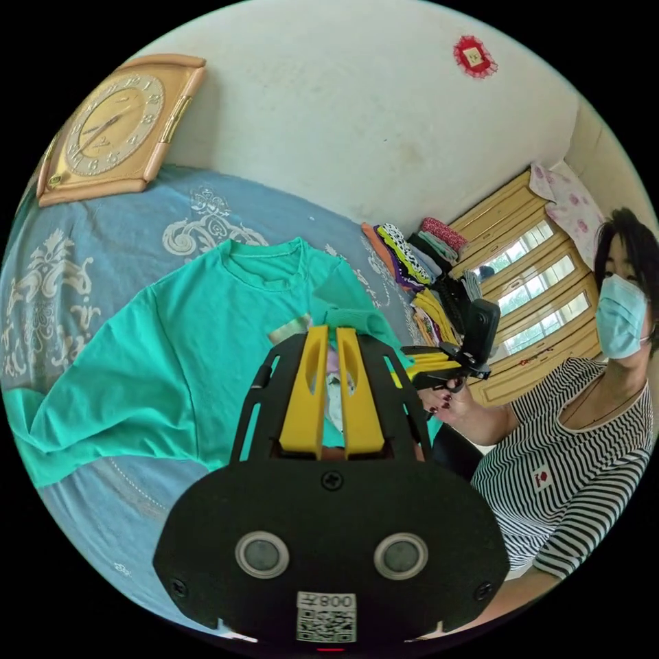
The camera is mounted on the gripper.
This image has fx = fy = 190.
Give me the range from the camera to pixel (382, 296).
About 110.0 cm
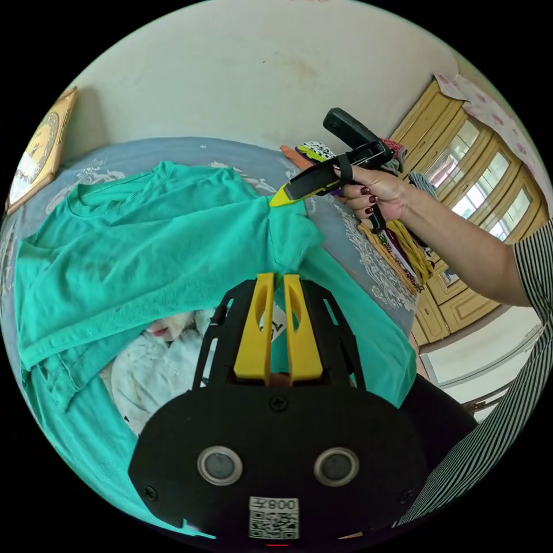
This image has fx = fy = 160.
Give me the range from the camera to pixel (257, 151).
About 83.6 cm
